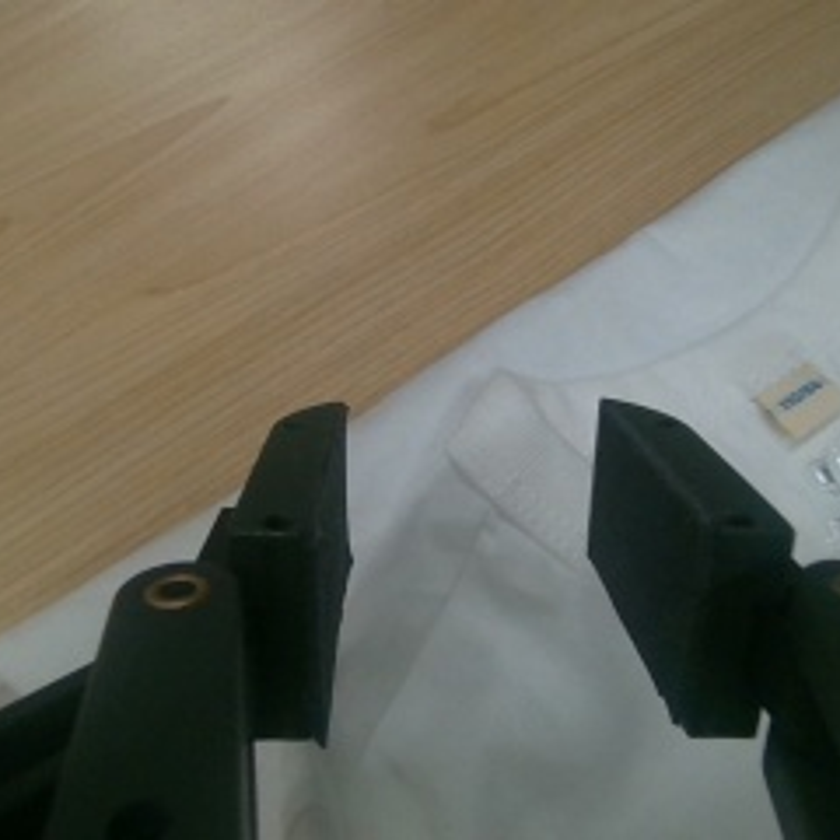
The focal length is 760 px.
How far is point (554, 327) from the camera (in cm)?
16.6
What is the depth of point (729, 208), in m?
0.178
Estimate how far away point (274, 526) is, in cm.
7.6
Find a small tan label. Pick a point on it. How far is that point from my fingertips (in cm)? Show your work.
Where the fingertips would meet: at (462, 463), depth ≈ 11.2 cm
Small tan label: at (803, 400), depth ≈ 15.7 cm
Ahead = object depth − fingertip depth = 15.7 − 11.2 = 4.5 cm
Right of the fingertips ≈ 7.5 cm
Down from the fingertips ≈ -1.0 cm
Distance = √(ahead² + right² + down²) = √(4.5² + 7.5² + (-1.0)²) = 8.8 cm
